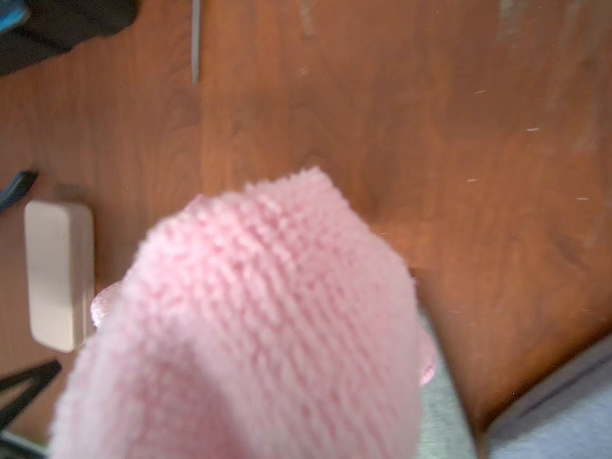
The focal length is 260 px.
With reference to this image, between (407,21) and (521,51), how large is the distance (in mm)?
79

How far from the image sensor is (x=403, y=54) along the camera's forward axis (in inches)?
7.87

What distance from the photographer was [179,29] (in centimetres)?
23.5

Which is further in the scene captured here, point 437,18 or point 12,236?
point 12,236

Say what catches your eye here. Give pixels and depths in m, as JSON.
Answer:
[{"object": "pale case", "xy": [58, 273], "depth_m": 0.278}]

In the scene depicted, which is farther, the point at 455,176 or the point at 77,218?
the point at 77,218

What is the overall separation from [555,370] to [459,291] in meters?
0.087

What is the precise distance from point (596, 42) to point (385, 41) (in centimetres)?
13.3

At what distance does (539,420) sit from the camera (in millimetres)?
185

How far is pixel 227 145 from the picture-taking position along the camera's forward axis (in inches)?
9.44

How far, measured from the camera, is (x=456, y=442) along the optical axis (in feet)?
0.642

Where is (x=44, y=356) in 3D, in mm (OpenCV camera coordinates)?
(-364, 165, 339)

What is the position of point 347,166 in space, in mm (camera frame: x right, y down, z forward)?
(34, -50, 219)

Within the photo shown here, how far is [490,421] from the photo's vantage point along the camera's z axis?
0.222m

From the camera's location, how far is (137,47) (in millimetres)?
248

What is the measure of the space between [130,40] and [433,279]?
0.355 m

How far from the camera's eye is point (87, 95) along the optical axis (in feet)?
0.878
